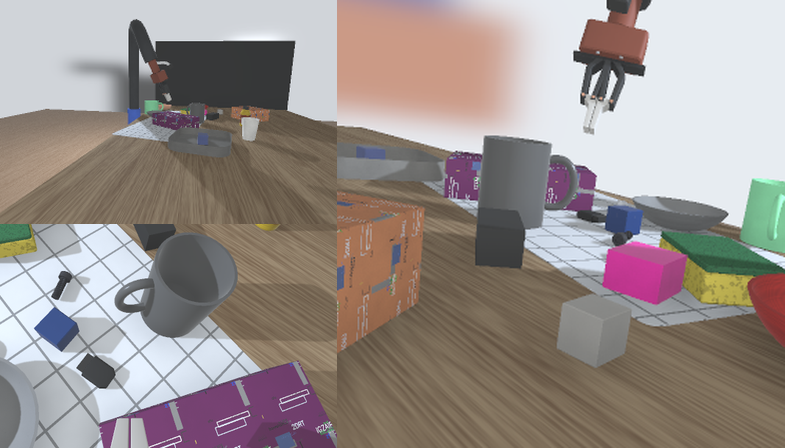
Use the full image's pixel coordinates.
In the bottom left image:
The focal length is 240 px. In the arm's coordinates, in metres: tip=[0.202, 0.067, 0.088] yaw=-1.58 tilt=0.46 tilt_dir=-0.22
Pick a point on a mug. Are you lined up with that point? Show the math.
Mug: at (189, 277)
Where the gripper would land: (122, 427)
Error right in the image ~ 0.083 m
Error up in the image ~ 0.170 m
Image right, in the arm's axes = (cos(yaw), sin(yaw)) = (cos(-1.58), sin(-1.58)) = (-0.009, -1.000)
Image up, in the arm's axes = (-sin(yaw), cos(yaw)) = (1.000, -0.009)
Move = error right * image right + error up * image up = 0.083 * (-0.009, -1.000) + 0.170 * (1.000, -0.009) = (0.169, -0.085) m
Goal = tip + move = (0.202, 0.067) + (0.169, -0.085) = (0.371, -0.018) m
Length of the move = sqrt(0.169**2 + (-0.085)**2) = 0.189 m
Lined up (within 0.02 m)? 0.189 >= 0.02, so no
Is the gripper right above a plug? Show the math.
Plug: at (96, 371)
Where the gripper would land: (122, 427)
Error right in the image ~ -0.026 m
Error up in the image ~ 0.054 m
Image right, in the arm's axes = (cos(yaw), sin(yaw)) = (cos(-1.58), sin(-1.58)) = (-0.009, -1.000)
Image up, in the arm's axes = (-sin(yaw), cos(yaw)) = (1.000, -0.009)
Move = error right * image right + error up * image up = -0.026 * (-0.009, -1.000) + 0.054 * (1.000, -0.009) = (0.054, 0.026) m
Goal = tip + move = (0.202, 0.067) + (0.054, 0.026) = (0.256, 0.093) m
Length of the move = sqrt(0.054**2 + 0.026**2) = 0.060 m
Lined up (within 0.02 m)? 0.060 >= 0.02, so no
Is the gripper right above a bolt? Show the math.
Bolt: at (61, 284)
Where the gripper would land: (122, 427)
Error right in the image ~ -0.075 m
Error up in the image ~ 0.158 m
Image right, in the arm's axes = (cos(yaw), sin(yaw)) = (cos(-1.58), sin(-1.58)) = (-0.009, -1.000)
Image up, in the arm's axes = (-sin(yaw), cos(yaw)) = (1.000, -0.009)
Move = error right * image right + error up * image up = -0.075 * (-0.009, -1.000) + 0.158 * (1.000, -0.009) = (0.159, 0.074) m
Goal = tip + move = (0.202, 0.067) + (0.159, 0.074) = (0.361, 0.141) m
Length of the move = sqrt(0.159**2 + 0.074**2) = 0.175 m
Lined up (within 0.02 m)? 0.175 >= 0.02, so no
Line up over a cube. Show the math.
Cube: at (57, 329)
Where the gripper would land: (122, 427)
Error right in the image ~ -0.069 m
Error up in the image ~ 0.094 m
Image right, in the arm's axes = (cos(yaw), sin(yaw)) = (cos(-1.58), sin(-1.58)) = (-0.009, -1.000)
Image up, in the arm's axes = (-sin(yaw), cos(yaw)) = (1.000, -0.009)
Move = error right * image right + error up * image up = -0.069 * (-0.009, -1.000) + 0.094 * (1.000, -0.009) = (0.095, 0.068) m
Goal = tip + move = (0.202, 0.067) + (0.095, 0.068) = (0.297, 0.135) m
Length of the move = sqrt(0.095**2 + 0.068**2) = 0.117 m
Already lined up (within 0.02 m)? 0.117 >= 0.02, so no
